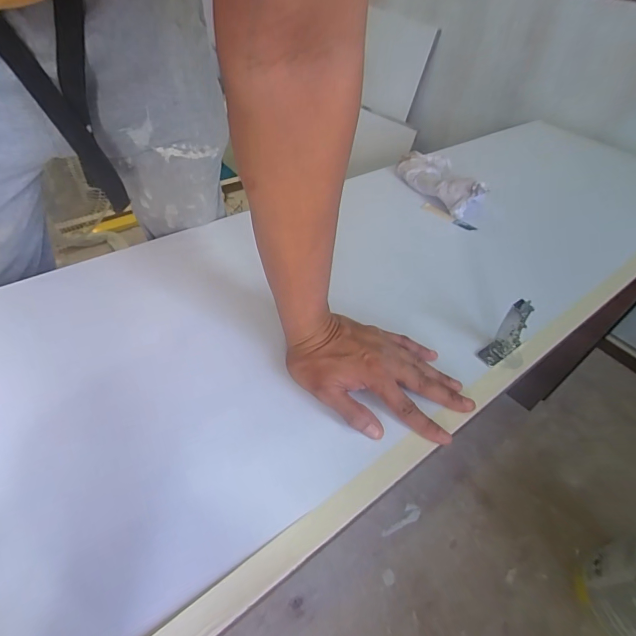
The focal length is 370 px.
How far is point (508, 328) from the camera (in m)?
0.393
